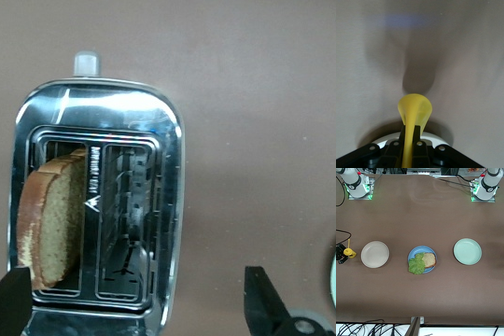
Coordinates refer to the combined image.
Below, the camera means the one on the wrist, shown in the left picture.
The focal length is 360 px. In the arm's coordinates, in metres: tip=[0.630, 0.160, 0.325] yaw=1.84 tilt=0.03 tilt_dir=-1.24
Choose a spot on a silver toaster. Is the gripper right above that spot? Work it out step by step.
Silver toaster: at (100, 190)
Where the gripper would land: (156, 192)
Gap right in the picture ≈ -0.050 m
Gap up in the picture ≈ 0.002 m
Picture right, in the arm's axes = (cos(yaw), sin(yaw)) = (cos(1.84), sin(1.84)) = (-0.266, 0.964)
Picture up, in the arm's axes = (-sin(yaw), cos(yaw)) = (-0.964, -0.266)
Move = gap right × picture right + gap up × picture up = -0.050 × (-0.266, 0.964) + 0.002 × (-0.964, -0.266) = (0.011, -0.049) m
Target = tip + move = (0.630, 0.160) + (0.011, -0.049) = (0.641, 0.111) m
Length of the move = √(0.011² + (-0.049)²) = 0.050 m
Lined up (within 0.02 m)? 0.050 ≥ 0.02, so no
